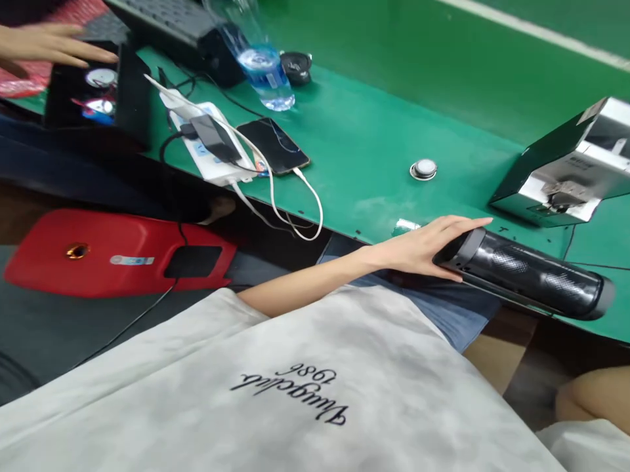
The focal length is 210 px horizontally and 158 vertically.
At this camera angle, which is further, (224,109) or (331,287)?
(224,109)

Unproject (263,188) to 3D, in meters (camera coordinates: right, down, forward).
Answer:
(-0.087, -0.117, 0.420)

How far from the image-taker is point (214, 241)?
1065mm

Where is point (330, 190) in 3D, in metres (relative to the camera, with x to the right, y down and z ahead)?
(0.031, -0.115, 0.394)

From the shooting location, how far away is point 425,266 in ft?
0.912

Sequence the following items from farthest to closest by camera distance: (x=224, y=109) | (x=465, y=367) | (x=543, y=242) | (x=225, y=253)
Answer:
1. (x=225, y=253)
2. (x=224, y=109)
3. (x=543, y=242)
4. (x=465, y=367)

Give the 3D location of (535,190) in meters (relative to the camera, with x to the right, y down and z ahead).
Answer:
(0.335, -0.096, 0.238)

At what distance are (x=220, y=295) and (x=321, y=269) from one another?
14.4 cm

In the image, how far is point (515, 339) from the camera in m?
0.566

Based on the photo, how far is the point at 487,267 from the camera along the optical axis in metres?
0.227

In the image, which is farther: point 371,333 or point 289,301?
point 289,301

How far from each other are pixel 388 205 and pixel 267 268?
0.919 meters

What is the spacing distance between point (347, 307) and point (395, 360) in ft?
0.394

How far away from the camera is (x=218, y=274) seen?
44.43 inches

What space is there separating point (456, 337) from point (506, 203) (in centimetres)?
41.7

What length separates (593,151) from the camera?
6.70 inches

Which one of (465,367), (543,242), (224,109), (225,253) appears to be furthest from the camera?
(225,253)

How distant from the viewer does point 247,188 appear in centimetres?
42.4

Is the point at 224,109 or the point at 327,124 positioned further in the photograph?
the point at 224,109

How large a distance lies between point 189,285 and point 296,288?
0.813m

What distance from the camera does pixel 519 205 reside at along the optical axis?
26.9cm

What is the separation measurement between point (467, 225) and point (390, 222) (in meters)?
0.137

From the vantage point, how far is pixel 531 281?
0.690 feet
